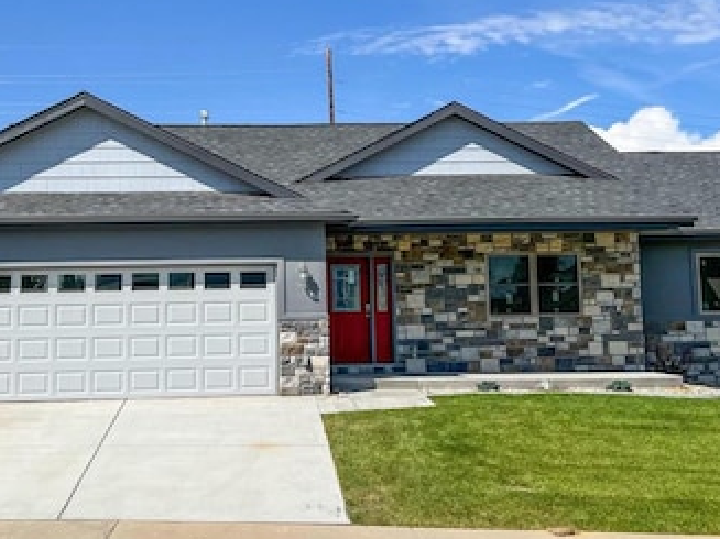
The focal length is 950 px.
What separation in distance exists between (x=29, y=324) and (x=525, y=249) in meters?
9.61

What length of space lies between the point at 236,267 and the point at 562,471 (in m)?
6.94

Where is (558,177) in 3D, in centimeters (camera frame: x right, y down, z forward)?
(429, -202, 2071)

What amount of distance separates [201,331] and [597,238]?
830 centimetres

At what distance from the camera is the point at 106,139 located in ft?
57.7

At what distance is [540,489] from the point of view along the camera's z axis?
11461mm

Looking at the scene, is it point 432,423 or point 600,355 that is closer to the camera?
point 432,423

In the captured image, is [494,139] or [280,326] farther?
[494,139]

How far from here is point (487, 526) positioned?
33.9 feet

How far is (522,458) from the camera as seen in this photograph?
494 inches

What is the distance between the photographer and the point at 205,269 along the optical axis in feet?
54.1

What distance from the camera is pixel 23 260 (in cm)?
1603

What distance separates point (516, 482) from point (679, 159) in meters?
15.1

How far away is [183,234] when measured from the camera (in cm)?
1645

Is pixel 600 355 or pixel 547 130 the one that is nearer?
pixel 600 355

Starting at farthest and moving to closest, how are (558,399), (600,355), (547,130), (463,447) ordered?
(547,130) → (600,355) → (558,399) → (463,447)

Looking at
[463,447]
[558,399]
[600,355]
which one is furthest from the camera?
[600,355]

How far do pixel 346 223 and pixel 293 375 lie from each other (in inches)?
116

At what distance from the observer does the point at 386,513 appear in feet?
34.7

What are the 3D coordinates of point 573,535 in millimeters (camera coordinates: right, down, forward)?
(2196, 2742, 10071)

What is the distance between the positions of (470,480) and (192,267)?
6916 mm

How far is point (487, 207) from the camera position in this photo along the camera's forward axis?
1867 cm

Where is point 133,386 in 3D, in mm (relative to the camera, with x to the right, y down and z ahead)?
(-3880, 1987, 16106)
